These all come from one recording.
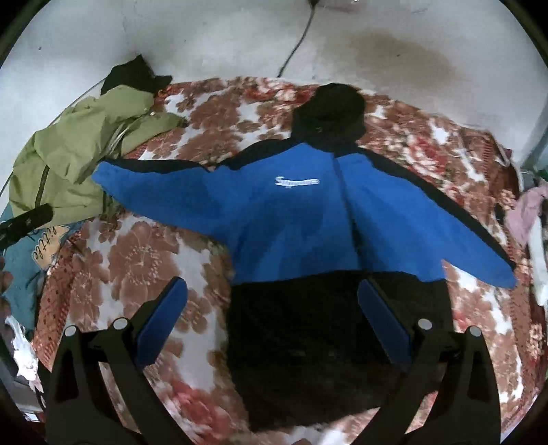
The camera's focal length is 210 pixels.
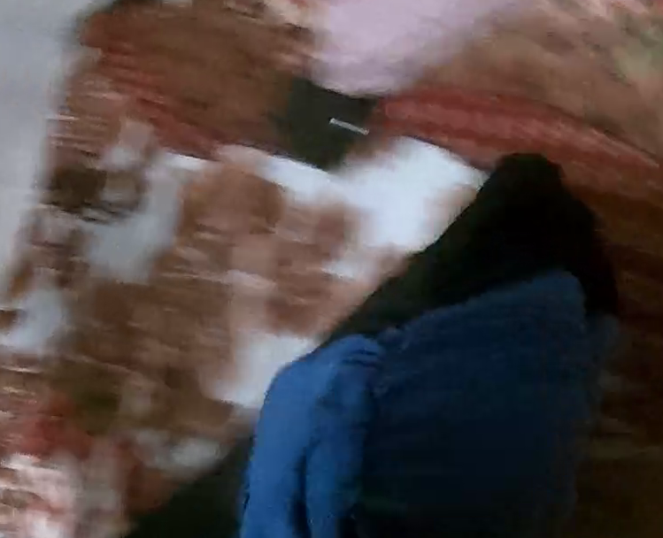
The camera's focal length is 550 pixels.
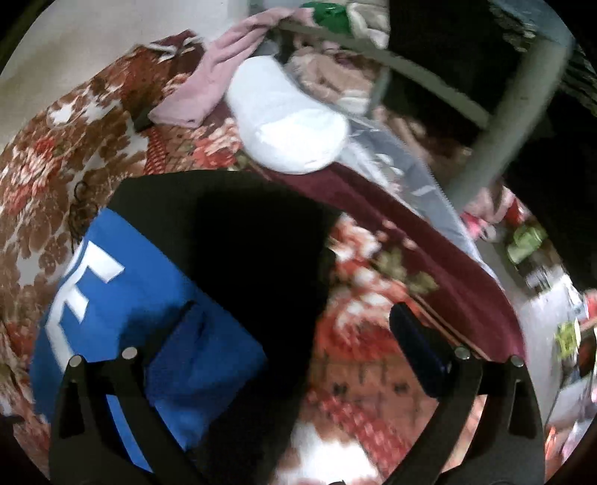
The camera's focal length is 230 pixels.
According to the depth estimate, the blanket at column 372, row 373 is 17.7cm from the camera.
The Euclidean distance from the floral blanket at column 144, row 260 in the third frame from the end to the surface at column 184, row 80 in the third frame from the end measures 90.8cm.
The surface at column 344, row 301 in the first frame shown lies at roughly 32.6cm from the camera.
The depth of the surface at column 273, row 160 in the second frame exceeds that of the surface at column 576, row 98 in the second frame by 15.4cm.
